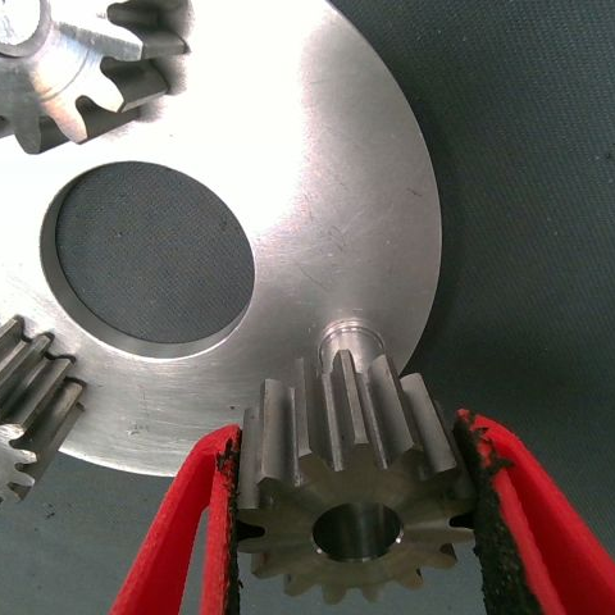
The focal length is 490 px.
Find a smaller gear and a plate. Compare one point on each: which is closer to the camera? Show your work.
Smaller gear: pixel (350, 492), depth ~ 8.0 cm
Plate: pixel (314, 191), depth ~ 10.8 cm
Comparison: 8.0 < 10.8
Answer: smaller gear
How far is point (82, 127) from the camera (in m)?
0.077
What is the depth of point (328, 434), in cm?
8.2
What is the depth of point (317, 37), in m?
0.095
